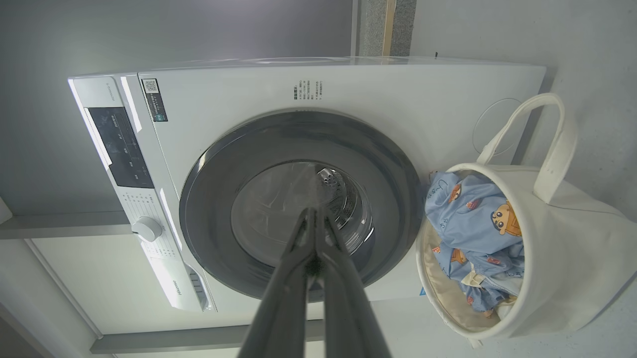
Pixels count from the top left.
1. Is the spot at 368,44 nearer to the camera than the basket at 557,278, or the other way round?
The basket at 557,278
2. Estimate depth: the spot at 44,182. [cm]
131.2 cm
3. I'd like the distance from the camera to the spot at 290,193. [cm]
52.6 cm
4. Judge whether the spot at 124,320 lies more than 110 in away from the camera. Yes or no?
No
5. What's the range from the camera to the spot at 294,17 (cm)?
119.1 cm
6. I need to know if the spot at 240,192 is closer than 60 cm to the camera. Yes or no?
Yes
